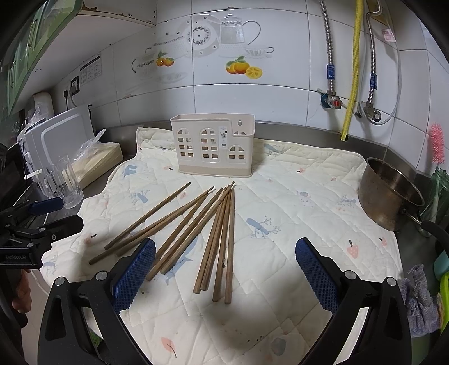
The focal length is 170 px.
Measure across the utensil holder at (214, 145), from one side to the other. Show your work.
Actual span ~ 15.7 cm
Opposite edges: (211, 175), (212, 113)
Span in pixels = sqrt((212 - 211)**2 + (175 - 113)**2) = 62 px
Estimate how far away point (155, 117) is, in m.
0.53
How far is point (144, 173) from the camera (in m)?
0.45
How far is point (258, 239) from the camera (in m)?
0.26
